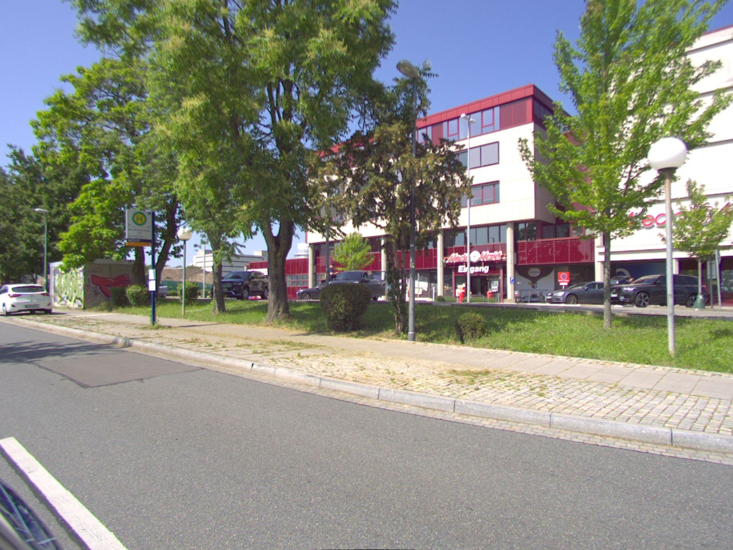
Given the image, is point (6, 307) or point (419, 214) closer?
point (419, 214)

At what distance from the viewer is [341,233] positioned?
54.3 ft

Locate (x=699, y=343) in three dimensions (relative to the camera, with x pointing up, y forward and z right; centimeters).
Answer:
(-116, 797, 586)

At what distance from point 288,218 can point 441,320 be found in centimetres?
484

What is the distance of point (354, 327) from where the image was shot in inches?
476

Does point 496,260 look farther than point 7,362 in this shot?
Yes

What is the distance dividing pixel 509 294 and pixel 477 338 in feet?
108

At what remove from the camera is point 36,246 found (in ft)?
111

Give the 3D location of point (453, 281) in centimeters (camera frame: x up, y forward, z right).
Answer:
(-60, 4578, 875)

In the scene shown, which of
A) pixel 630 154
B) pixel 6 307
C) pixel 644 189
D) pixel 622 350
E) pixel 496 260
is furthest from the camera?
pixel 496 260

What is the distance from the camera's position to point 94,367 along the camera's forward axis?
26.5ft

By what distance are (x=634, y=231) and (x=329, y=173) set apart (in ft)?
21.4

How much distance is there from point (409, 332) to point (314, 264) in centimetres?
4989

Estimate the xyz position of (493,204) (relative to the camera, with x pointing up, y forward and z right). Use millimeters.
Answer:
(6334, 41828, 11707)

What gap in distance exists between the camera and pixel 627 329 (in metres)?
9.65

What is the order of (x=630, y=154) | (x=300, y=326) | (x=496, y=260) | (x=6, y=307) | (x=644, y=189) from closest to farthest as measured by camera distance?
(x=630, y=154)
(x=644, y=189)
(x=300, y=326)
(x=6, y=307)
(x=496, y=260)

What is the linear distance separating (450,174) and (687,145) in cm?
454

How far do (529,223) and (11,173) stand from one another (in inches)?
1652

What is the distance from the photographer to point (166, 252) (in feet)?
85.1

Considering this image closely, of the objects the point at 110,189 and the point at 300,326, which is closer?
the point at 300,326

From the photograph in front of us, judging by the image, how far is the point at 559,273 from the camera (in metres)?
42.1

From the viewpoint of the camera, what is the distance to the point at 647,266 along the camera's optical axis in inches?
1507

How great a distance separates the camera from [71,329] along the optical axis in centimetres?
1379
